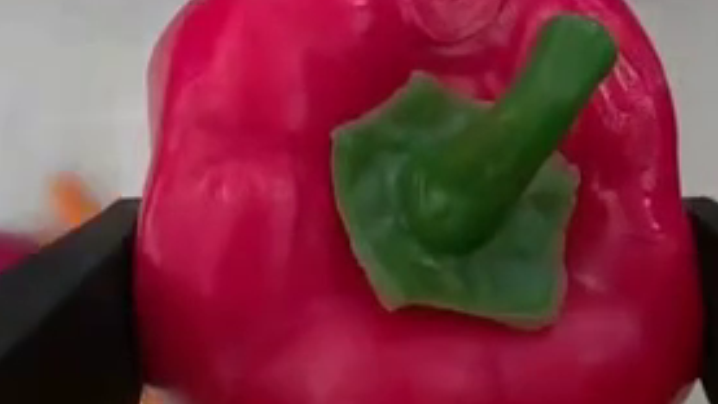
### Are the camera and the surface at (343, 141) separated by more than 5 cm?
yes

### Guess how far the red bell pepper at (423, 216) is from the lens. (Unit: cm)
About 8.5 cm.

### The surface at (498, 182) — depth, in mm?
Somewhere near 82 mm.

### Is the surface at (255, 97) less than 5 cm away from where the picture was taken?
no

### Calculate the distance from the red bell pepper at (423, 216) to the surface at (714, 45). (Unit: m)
Estimated: 0.184 m.

